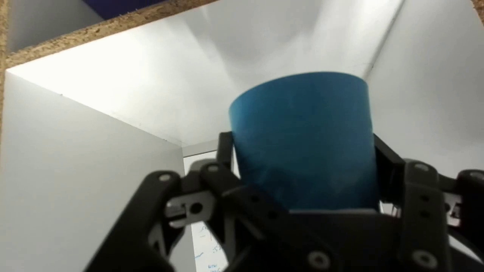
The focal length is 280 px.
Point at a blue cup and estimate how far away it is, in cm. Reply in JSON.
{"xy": [306, 124], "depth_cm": 12.0}
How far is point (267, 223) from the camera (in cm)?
7.9
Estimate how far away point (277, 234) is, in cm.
7.6
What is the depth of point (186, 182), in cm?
11.4
